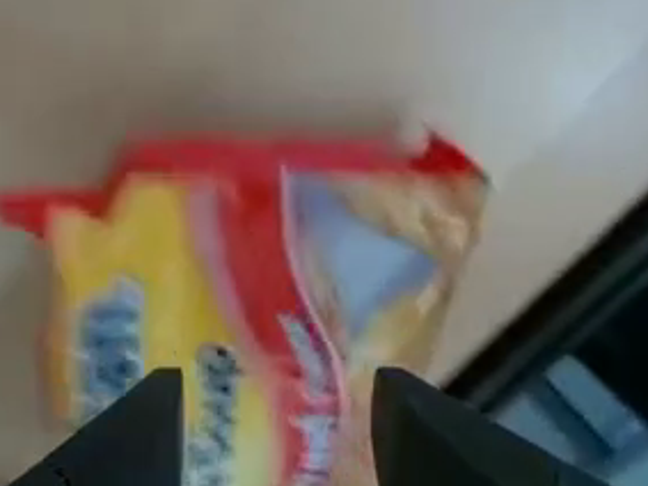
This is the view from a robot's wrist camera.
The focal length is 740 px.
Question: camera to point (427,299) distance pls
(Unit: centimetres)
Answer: about 18.5 cm

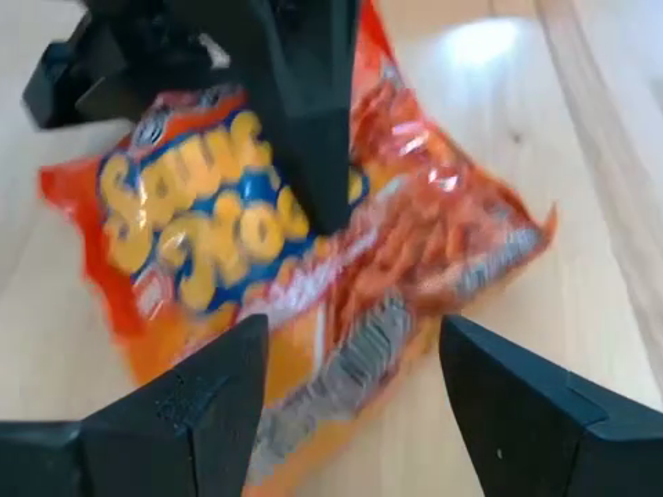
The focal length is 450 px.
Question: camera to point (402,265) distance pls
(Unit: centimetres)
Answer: about 12.9 cm

